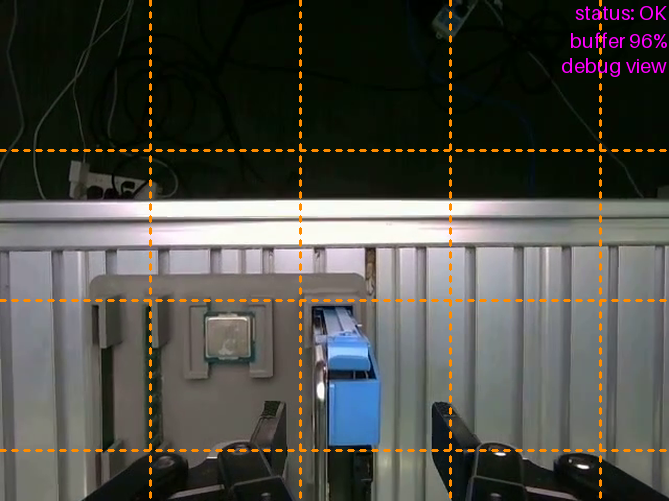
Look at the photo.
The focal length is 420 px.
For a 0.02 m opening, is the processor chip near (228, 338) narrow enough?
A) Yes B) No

B

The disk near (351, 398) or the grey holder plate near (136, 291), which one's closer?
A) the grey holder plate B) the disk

B

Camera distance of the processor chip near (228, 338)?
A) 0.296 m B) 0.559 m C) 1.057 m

A

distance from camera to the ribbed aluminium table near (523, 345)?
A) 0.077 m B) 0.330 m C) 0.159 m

B

